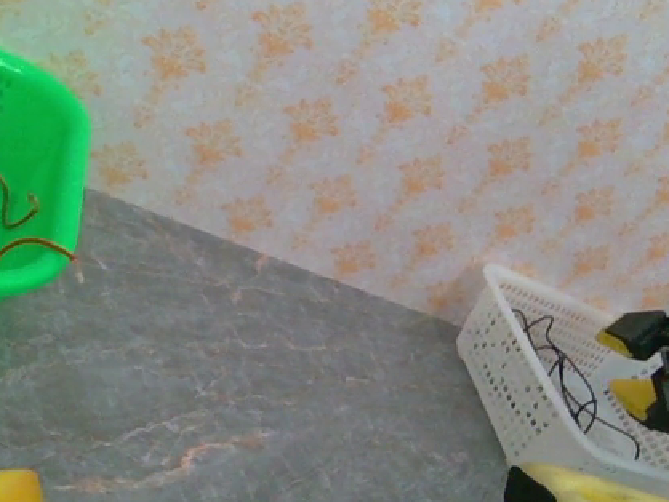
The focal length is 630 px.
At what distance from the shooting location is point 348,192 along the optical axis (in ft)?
2.207

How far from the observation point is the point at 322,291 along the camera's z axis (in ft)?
2.327

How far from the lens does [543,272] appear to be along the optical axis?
0.821 metres

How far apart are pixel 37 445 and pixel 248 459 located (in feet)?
0.530

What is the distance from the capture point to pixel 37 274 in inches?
13.85

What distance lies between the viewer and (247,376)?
540 millimetres

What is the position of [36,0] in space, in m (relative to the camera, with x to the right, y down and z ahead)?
(-0.237, -0.200, 0.479)

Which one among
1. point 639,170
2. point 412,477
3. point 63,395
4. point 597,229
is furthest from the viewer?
point 597,229

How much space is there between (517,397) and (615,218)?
262mm

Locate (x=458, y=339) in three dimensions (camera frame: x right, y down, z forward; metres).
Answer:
(0.150, 0.110, 0.793)

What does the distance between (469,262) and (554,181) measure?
0.438ft

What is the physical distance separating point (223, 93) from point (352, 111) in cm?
12.6

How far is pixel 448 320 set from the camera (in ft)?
2.762

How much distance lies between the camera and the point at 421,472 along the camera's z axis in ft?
1.937

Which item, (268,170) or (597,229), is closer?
(268,170)

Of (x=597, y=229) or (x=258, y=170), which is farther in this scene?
(x=597, y=229)

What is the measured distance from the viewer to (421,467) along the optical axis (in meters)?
0.596

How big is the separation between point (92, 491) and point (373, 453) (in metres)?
0.269

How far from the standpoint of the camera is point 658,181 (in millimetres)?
756

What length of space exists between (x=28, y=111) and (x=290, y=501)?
0.382m

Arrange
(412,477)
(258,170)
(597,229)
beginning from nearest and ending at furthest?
(412,477) < (258,170) < (597,229)

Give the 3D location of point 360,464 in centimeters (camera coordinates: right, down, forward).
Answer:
(2.2, 18.6, 54.9)

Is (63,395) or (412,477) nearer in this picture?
(63,395)
